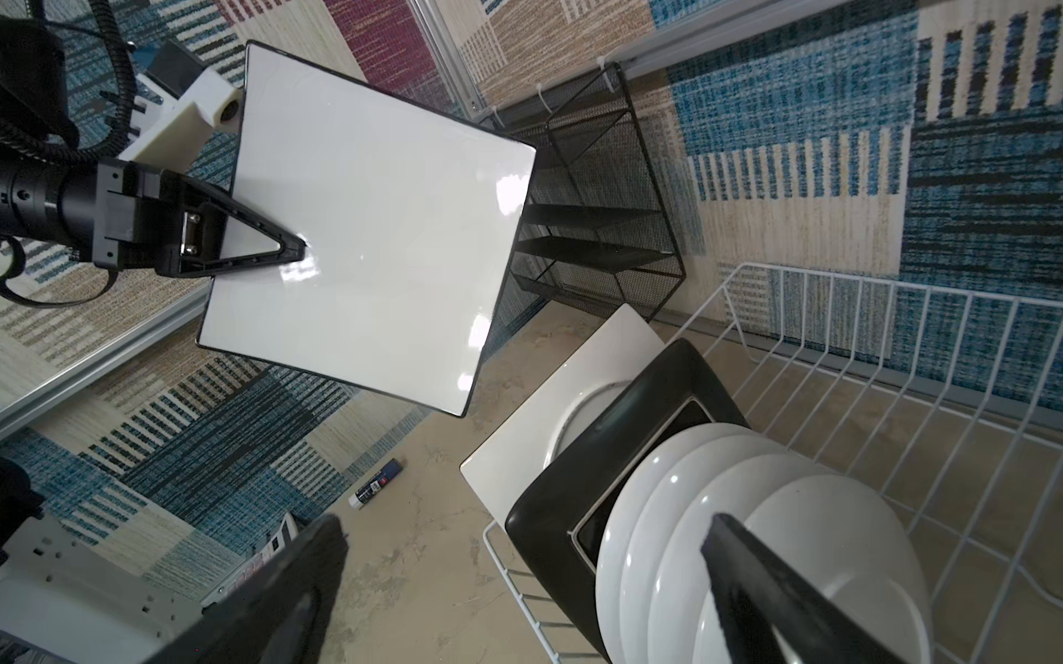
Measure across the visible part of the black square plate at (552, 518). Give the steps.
Real size ~ 20.4 cm
Edge pixels: (553, 599), (696, 349)
Apparent size = sqrt((696 - 553)**2 + (599 - 349)**2) = 288 px
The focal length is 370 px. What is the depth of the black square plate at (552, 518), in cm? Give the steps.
Distance from the camera = focal length * real size / apparent size = 370 * 20.4 / 288 = 26.2 cm
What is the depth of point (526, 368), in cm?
73.8
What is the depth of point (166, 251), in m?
0.258
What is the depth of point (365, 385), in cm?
31.8
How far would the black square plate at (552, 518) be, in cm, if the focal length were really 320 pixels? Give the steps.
Distance from the camera = focal length * real size / apparent size = 320 * 20.4 / 288 = 22.7 cm
